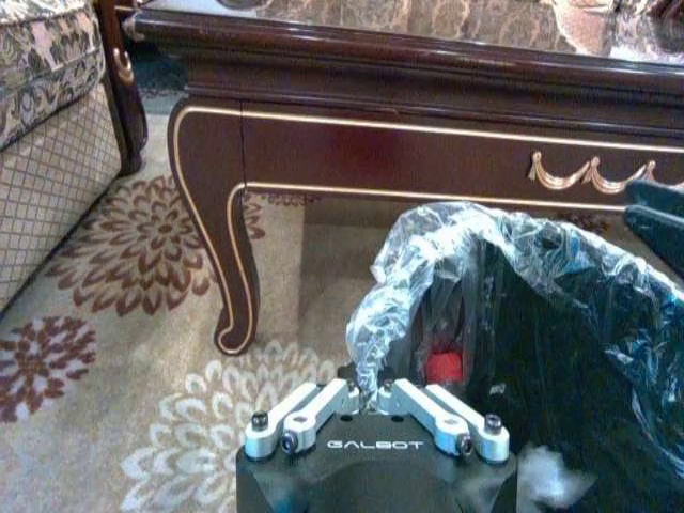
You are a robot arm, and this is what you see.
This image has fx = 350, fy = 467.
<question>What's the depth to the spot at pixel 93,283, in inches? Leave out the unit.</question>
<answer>34.3</answer>
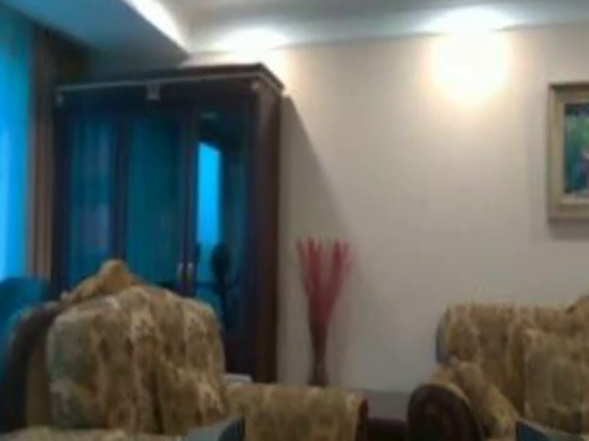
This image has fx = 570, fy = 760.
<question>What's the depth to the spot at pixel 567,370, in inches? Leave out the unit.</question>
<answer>116.0</answer>
